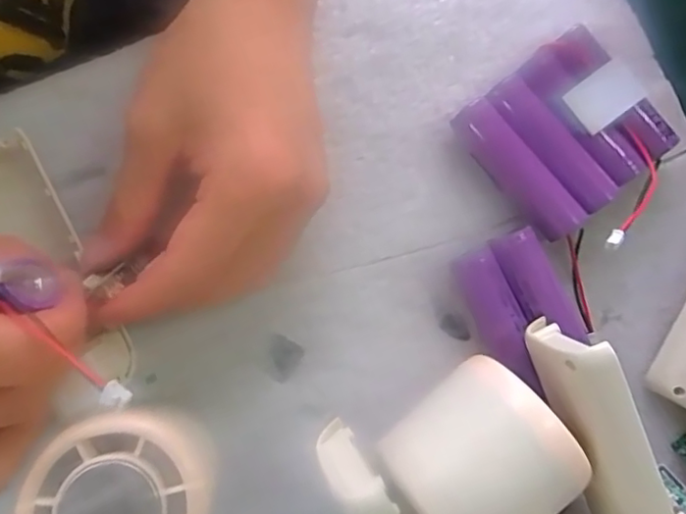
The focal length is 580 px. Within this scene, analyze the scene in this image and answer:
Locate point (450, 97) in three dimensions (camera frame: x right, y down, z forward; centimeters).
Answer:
(4.8, -7.1, 25.5)

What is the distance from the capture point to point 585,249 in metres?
0.251

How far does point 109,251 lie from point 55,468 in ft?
0.228

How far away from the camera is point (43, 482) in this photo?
0.175m

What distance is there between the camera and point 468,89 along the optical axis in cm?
25.6

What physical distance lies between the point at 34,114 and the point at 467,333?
20.2 cm

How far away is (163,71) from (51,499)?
0.454ft

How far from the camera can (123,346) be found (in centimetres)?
20.8

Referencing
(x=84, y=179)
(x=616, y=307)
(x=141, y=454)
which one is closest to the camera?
(x=141, y=454)

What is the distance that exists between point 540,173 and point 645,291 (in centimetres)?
7.3

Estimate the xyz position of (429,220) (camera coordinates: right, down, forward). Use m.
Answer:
(0.036, -0.016, 0.246)

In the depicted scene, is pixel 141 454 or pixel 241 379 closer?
pixel 141 454

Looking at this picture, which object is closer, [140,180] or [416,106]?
[140,180]

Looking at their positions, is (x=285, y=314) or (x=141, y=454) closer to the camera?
(x=141, y=454)

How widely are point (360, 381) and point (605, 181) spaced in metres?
0.128

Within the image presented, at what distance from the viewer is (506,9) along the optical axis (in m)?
0.261

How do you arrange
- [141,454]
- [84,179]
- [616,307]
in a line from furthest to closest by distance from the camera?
[616,307] → [84,179] → [141,454]

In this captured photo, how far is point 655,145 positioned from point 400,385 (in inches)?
5.69

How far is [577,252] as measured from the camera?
25.0 centimetres

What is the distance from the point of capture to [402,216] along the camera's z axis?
0.246m

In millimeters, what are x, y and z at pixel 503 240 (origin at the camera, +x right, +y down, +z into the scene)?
(65, -7, 235)

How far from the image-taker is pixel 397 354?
0.796ft

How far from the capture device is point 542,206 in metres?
0.240
